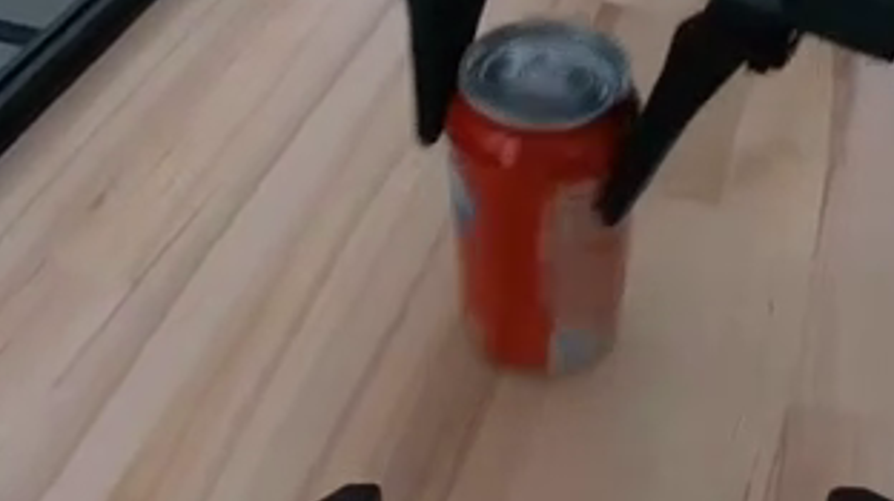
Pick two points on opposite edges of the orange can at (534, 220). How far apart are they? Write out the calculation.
Real size ≈ 12.8 cm
Endpoints: (524, 369), (549, 20)
Size in pixels = √((549 - 524)² + (369 - 20)²) = 350 px
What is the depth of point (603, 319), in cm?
35.1
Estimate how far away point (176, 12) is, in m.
0.529
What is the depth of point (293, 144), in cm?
45.7
